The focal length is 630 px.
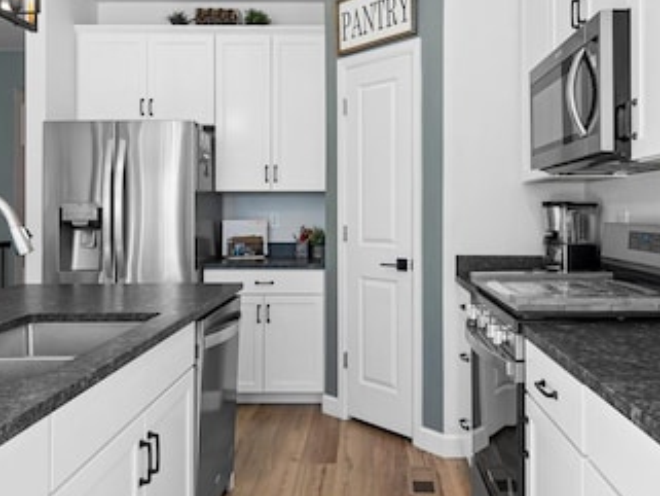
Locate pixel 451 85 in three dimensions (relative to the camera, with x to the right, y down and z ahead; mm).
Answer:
(611, -815, 3058)

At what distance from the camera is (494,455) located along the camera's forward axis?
2079 millimetres

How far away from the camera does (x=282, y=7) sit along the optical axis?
15.2 feet

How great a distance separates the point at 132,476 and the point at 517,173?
7.33ft

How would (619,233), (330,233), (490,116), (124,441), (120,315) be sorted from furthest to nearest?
(330,233), (490,116), (619,233), (120,315), (124,441)

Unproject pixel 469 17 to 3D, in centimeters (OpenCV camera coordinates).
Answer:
(70, -116, 303)

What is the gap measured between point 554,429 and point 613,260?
3.83 feet

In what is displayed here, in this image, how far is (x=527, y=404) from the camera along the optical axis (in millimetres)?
1734

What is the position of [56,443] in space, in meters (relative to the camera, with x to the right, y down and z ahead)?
(-0.49, 0.35, 1.21)

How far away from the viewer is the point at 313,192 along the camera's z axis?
4.49 m

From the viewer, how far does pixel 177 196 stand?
13.0 ft

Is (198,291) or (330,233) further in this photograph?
(330,233)

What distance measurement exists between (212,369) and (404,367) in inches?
52.8

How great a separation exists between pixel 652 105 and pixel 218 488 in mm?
2060

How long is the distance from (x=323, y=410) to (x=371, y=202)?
4.36ft

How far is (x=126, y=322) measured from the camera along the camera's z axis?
201 centimetres

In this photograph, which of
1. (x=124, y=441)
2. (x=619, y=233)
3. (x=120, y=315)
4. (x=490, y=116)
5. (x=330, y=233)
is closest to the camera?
(x=124, y=441)

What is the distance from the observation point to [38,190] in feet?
13.3

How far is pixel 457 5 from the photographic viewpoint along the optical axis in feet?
9.94

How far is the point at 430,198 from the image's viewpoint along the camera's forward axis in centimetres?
316

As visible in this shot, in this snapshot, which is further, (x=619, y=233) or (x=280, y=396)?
(x=280, y=396)

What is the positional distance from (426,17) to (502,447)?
213cm

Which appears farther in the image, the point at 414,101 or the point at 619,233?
the point at 414,101
